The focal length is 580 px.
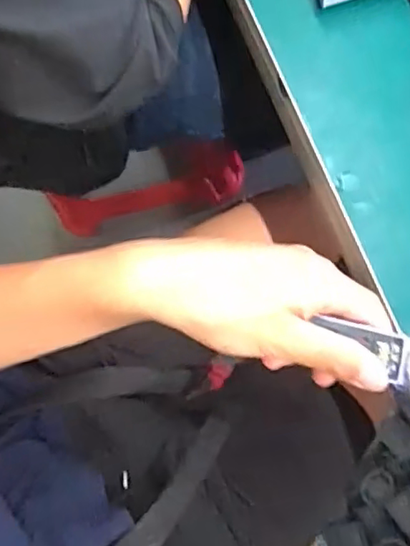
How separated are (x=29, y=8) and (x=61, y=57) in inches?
1.29

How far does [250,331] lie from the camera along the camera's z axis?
0.298m

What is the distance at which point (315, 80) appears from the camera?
1.281 feet

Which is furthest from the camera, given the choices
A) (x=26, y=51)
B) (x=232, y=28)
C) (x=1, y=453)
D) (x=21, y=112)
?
(x=232, y=28)

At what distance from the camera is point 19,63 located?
307 mm

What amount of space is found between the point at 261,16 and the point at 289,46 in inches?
1.48

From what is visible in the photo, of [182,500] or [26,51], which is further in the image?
[182,500]

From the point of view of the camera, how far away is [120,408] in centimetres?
52.0

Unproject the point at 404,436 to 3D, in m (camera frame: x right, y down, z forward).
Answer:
(0.328, 0.262, 0.957)

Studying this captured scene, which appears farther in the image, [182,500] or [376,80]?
[182,500]

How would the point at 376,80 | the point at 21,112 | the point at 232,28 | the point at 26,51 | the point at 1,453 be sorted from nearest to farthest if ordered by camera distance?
the point at 26,51 → the point at 21,112 → the point at 376,80 → the point at 1,453 → the point at 232,28

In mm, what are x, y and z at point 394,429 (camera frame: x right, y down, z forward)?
(313, 253, 963)

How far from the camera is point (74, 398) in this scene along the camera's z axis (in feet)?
1.652

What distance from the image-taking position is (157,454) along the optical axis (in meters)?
0.529

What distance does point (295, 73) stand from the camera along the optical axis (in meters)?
0.398

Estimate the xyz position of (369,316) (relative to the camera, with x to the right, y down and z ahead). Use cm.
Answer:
(9.3, 2.3, 32.2)

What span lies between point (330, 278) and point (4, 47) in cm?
21.2

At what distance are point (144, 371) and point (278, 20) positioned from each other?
327 millimetres

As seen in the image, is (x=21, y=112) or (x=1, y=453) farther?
(x=1, y=453)

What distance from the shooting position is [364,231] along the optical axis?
373mm

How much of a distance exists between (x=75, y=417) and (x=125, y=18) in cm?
32.4

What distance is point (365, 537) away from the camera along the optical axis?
3.127ft

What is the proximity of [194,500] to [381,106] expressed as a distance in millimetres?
349
